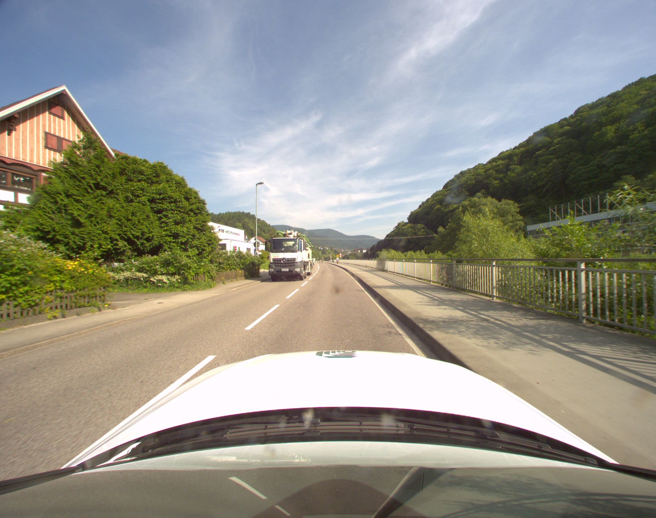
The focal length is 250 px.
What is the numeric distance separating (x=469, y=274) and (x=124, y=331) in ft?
33.3

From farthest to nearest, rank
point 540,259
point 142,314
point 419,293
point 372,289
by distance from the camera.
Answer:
1. point 372,289
2. point 419,293
3. point 142,314
4. point 540,259

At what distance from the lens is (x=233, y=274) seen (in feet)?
55.5

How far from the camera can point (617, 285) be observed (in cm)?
486

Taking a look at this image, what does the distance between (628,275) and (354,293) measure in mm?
7915

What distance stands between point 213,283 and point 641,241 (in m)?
15.2

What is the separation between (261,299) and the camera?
387 inches

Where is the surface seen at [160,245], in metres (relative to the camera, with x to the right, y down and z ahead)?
(-10.81, -0.72, 15.41)

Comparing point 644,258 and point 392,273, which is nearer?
point 644,258

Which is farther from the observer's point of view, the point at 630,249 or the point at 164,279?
the point at 164,279

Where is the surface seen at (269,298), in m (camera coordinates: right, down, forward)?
(-2.56, 1.64, 9.99)

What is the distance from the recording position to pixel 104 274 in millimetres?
7530

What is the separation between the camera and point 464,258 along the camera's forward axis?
8758 millimetres

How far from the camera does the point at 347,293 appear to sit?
10.8 meters

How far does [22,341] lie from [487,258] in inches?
433

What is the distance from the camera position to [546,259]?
6055 mm

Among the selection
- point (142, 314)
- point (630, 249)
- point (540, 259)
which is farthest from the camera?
point (142, 314)

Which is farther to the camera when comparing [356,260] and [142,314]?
[356,260]

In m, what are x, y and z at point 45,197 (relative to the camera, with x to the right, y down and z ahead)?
(-14.78, -3.03, 12.63)

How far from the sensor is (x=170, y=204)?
1644 centimetres

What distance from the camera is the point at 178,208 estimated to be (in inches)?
677

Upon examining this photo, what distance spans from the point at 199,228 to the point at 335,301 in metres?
14.0

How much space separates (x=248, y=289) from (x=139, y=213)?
8.09 meters
